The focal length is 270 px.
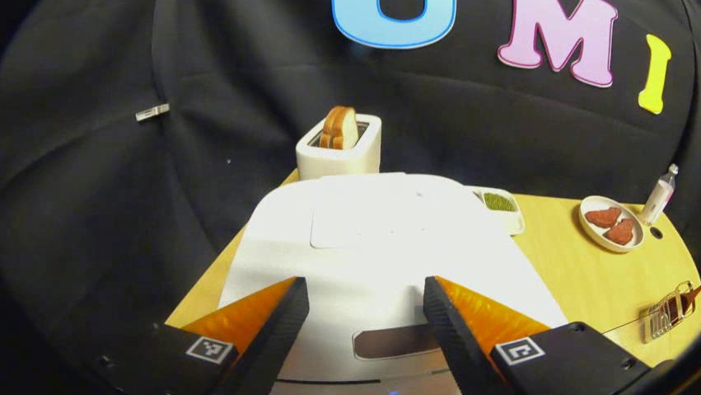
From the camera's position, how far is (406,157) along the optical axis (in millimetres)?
623

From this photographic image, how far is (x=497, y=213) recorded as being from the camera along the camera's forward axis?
0.496 meters

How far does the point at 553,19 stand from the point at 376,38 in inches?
17.07

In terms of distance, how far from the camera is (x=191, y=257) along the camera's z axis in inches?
30.64

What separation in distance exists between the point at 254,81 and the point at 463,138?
0.540 m

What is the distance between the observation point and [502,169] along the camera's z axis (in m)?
0.579

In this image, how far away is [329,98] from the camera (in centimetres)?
57.3

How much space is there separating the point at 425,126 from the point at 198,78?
2.049ft

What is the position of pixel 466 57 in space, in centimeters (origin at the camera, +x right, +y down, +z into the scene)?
(24.4, -33.4, 44.2)

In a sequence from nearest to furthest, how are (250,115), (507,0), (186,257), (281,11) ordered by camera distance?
1. (507,0)
2. (281,11)
3. (250,115)
4. (186,257)

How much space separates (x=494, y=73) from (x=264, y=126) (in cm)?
59.3

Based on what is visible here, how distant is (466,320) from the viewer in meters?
0.104

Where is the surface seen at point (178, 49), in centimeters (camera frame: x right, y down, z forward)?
(-49.6, -44.7, 50.0)

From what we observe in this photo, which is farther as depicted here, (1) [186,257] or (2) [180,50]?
(1) [186,257]

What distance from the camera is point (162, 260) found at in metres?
0.674

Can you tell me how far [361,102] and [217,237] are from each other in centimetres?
69.5

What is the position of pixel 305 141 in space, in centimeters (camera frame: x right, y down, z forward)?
(-8.2, -11.1, 45.0)

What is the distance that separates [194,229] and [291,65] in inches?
26.13

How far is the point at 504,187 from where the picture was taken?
608mm

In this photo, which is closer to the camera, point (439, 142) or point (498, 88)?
point (498, 88)

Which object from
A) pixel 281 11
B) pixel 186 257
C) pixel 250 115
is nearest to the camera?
pixel 281 11

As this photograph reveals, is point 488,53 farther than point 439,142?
No

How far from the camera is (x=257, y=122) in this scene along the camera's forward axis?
25.57 inches
